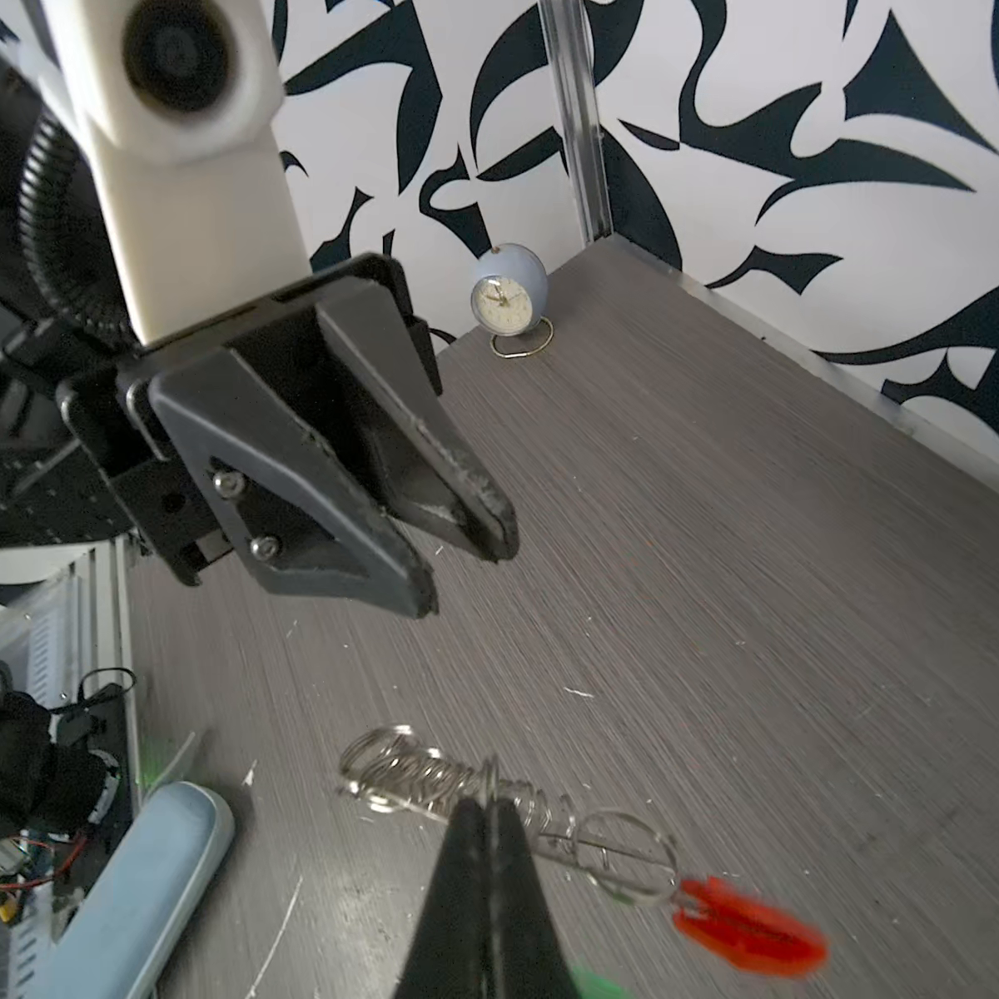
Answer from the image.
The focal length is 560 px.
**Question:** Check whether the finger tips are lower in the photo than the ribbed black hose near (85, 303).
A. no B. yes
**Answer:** B

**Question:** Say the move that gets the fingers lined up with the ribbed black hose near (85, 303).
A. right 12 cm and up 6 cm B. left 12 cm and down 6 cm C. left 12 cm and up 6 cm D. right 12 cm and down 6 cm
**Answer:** C

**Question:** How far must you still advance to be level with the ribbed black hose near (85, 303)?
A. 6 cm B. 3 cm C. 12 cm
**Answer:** C

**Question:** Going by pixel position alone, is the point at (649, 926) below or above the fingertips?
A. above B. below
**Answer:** B

